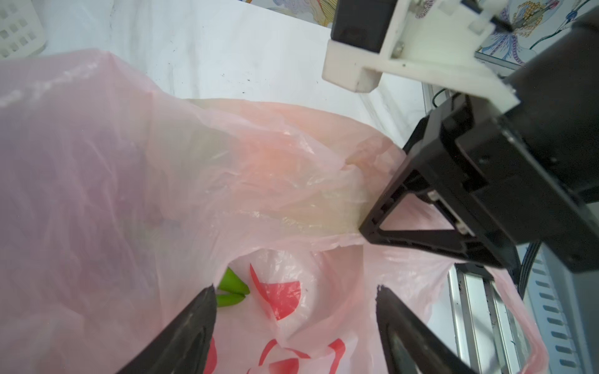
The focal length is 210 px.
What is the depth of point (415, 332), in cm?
6.8
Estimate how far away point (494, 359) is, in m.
0.189
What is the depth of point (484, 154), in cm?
7.8
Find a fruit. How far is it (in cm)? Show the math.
Location: (231, 287)
Endpoints: (220, 283), (239, 302)
Size in pixels = √((239 − 220)² + (302 − 283)²) = 27 px
True size ≈ 2.1 cm
Distance = focal length × true size ÷ size in pixels = 210 × 2.1 ÷ 27 = 16.3 cm
